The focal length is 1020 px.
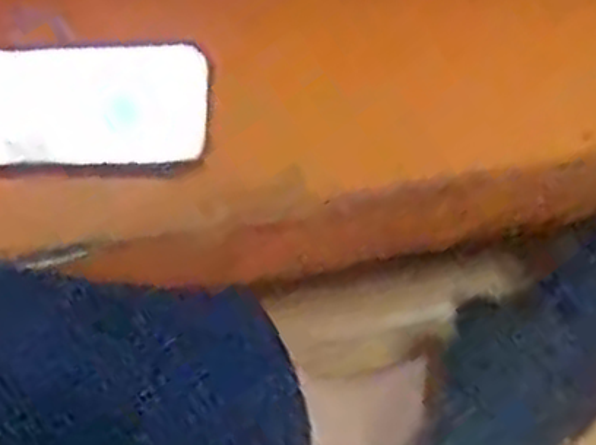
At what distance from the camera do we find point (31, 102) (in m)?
0.579

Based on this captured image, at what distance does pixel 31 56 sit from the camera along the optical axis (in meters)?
0.592

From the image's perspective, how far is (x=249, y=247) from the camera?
59.2 cm

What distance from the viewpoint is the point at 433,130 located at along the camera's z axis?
0.590 m

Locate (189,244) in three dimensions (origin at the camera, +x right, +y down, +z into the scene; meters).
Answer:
(-0.062, 0.012, 0.579)

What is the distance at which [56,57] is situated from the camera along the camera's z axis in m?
0.591

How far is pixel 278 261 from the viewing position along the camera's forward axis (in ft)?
1.995

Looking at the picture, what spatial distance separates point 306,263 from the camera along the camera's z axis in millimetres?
615

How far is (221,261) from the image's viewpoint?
593 mm

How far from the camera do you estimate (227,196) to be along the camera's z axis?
1.895 ft

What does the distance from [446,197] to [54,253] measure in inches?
8.82

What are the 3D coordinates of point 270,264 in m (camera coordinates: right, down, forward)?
(-0.016, 0.025, 0.608)

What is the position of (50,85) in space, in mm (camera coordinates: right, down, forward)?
(-141, -78, 582)

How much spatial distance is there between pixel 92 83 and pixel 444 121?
205 mm

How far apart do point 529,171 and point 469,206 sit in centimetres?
4.0

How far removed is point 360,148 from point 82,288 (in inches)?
6.78

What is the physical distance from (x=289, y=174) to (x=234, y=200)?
0.035m

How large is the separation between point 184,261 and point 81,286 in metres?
0.061

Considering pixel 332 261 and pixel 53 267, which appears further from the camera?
pixel 332 261
